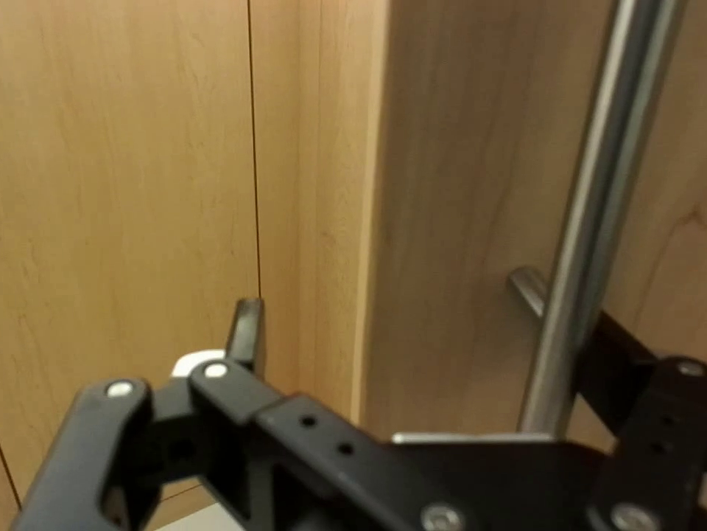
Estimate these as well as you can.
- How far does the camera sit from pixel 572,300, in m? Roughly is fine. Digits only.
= 0.13
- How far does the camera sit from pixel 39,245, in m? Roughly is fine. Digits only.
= 0.66
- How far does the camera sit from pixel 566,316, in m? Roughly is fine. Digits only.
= 0.14
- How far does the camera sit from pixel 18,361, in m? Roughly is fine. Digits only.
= 0.70
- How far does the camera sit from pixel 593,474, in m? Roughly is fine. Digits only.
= 0.09
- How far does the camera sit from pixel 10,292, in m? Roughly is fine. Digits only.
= 0.66
